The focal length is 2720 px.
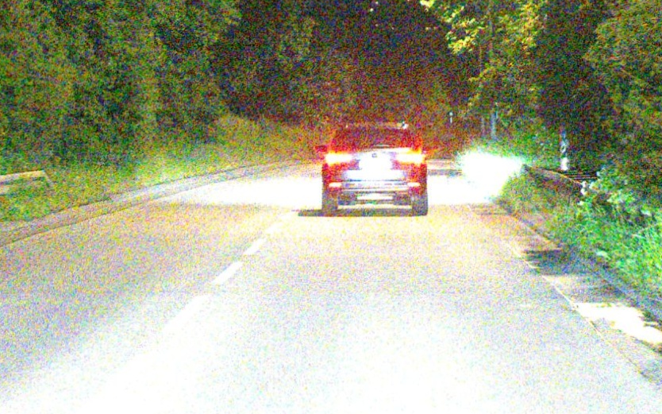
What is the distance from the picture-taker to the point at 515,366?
17.8 metres

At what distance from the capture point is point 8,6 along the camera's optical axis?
162 feet

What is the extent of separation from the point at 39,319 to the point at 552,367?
573 cm

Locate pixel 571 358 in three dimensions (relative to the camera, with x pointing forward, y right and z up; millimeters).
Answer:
(18368, 1624, -1016)

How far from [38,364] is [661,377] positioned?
4.14m

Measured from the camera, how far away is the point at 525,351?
62.0 feet

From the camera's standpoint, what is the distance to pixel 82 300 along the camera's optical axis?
2407cm

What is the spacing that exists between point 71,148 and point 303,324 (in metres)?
29.6

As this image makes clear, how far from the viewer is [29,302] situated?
24.0 m

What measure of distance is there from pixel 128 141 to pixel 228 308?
35.3 meters

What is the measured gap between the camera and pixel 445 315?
2216cm

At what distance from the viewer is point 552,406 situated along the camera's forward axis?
15196mm

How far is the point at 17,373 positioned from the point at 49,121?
2633 centimetres

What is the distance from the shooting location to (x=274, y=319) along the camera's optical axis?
21907 mm

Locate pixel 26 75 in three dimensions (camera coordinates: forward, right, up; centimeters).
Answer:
(4279, -478, 206)

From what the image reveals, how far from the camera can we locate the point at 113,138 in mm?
57185

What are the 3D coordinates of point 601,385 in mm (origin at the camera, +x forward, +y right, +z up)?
(16438, 1634, -1073)
